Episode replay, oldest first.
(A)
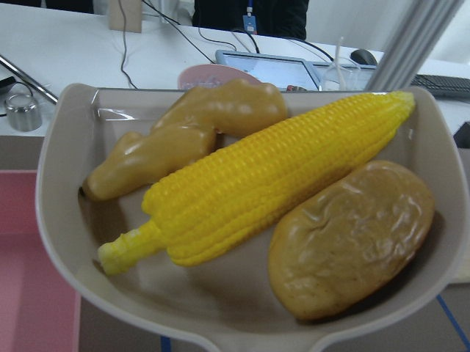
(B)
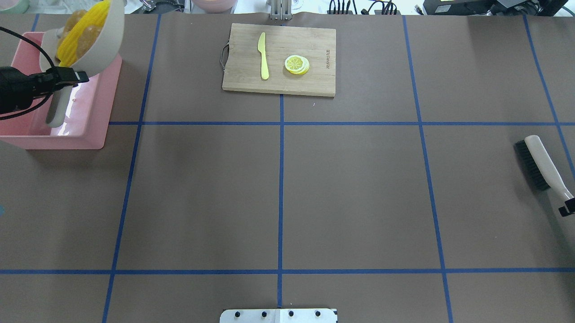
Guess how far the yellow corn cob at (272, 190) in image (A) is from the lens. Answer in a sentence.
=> The yellow corn cob at (272, 190) in image (A) is at a depth of 169 mm.
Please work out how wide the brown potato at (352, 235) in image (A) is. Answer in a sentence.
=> The width of the brown potato at (352, 235) in image (A) is 51 mm.
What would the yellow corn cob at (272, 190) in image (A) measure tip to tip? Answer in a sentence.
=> The overall length of the yellow corn cob at (272, 190) in image (A) works out to 204 mm.
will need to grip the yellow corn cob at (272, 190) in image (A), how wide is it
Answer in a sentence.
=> The real width of the yellow corn cob at (272, 190) in image (A) is roughly 45 mm.
